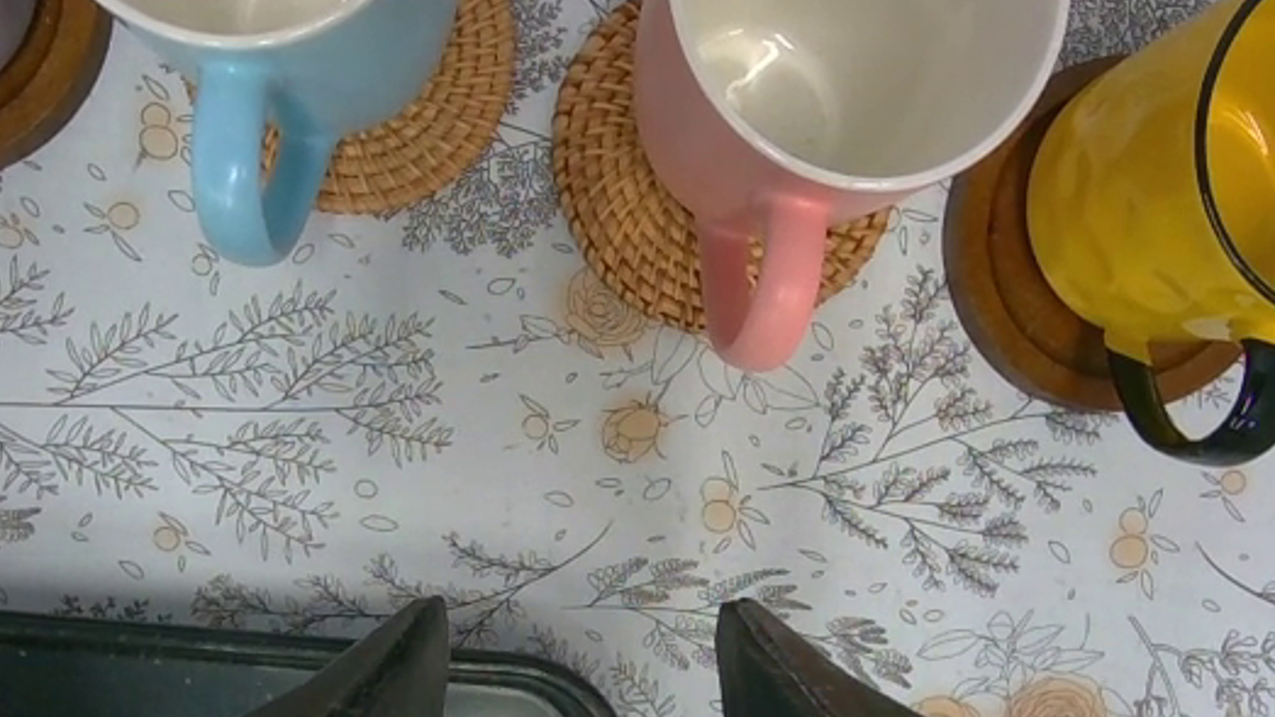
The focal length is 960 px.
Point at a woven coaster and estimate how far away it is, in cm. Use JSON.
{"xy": [391, 167], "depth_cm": 27.9}
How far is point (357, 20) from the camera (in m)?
0.181
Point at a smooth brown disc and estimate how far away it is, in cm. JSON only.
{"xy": [1034, 342], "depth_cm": 29.4}
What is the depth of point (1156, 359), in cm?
29.5
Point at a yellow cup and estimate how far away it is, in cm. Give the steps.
Location: (1193, 184)
Edge pixels: (1193, 20), (1193, 459)
Span in pixels = 459 - 20 = 439 px
True span ≈ 10.4 cm
Depth = focal length * true span / span in pixels = 960 * 10.4 / 439 = 22.7 cm
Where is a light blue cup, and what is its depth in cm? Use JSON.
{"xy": [266, 3], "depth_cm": 27.0}
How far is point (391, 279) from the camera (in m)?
0.287
